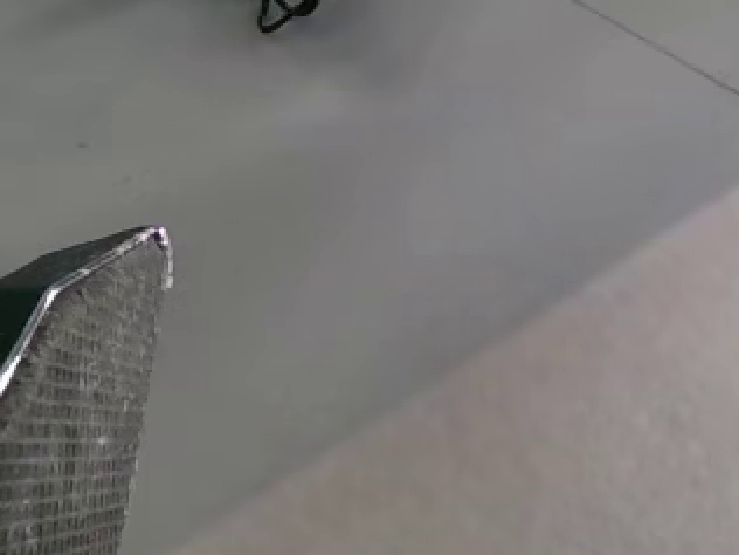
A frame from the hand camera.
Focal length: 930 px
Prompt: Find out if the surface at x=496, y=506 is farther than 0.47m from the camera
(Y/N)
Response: N.

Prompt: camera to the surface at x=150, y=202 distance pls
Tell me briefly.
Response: The surface at x=150, y=202 sits about 0.247m away.

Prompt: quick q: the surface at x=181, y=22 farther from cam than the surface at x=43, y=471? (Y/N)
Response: Y.

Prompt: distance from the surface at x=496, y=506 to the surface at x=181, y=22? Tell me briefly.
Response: Just about 0.191m.

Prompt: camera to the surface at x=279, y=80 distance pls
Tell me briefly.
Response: About 0.288m from the camera.

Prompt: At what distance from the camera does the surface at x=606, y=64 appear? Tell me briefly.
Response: Maybe 0.316m.

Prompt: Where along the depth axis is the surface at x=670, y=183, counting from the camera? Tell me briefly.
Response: The depth is 0.277m.

